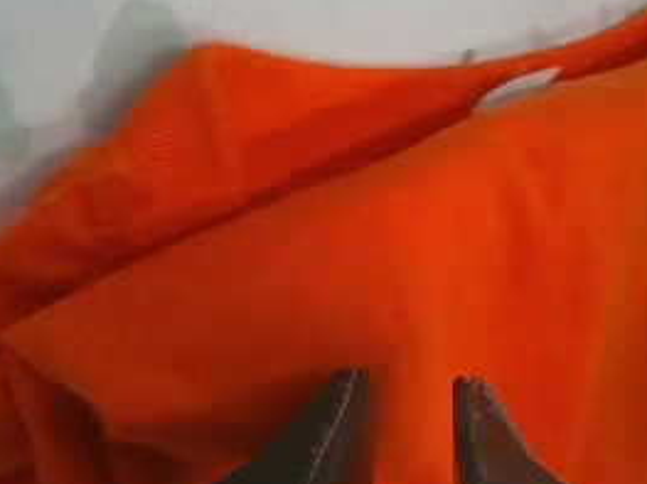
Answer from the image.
I'd like to know which is nearer the camera: the spot at pixel (107, 394) or the spot at pixel (306, 192).
spot at pixel (107, 394)
What's the z-distance of the spot at pixel (466, 180) from the camera? (Unit: centimetres) Digits only.
17.6
What is the depth value of the spot at pixel (301, 374)? (Unit: centimetres) Digits only.
15.1
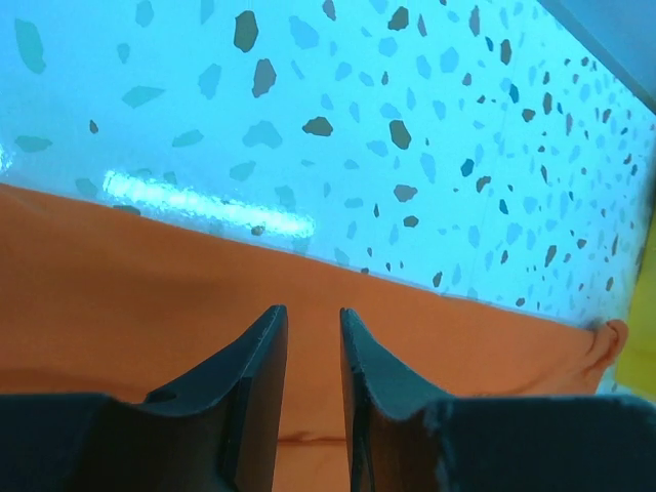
I'd like to know which is nearer the camera: the spot at pixel (25, 155) or the spot at pixel (137, 398).
spot at pixel (25, 155)
What's the z-distance of the spot at pixel (361, 227) from the camera? (Unit: centimetres) Digits only.
25.2
What is the depth value of the spot at pixel (54, 86)? (Unit: centimetres) Digits only.
16.0
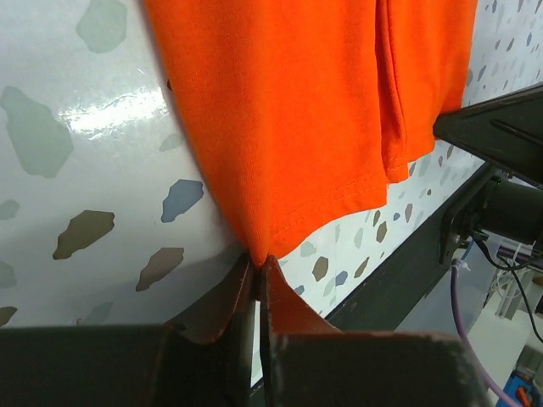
I'd like to know which is nearer the camera: the spot at pixel (209, 121) or the spot at pixel (233, 225).
spot at pixel (209, 121)
What's the z-distance of the spot at pixel (413, 131) from the camera? (Unit: centimetres) Digits only.
20.2
What is the depth value of the spot at pixel (496, 153)? (Unit: centimetres) Digits only.
21.4
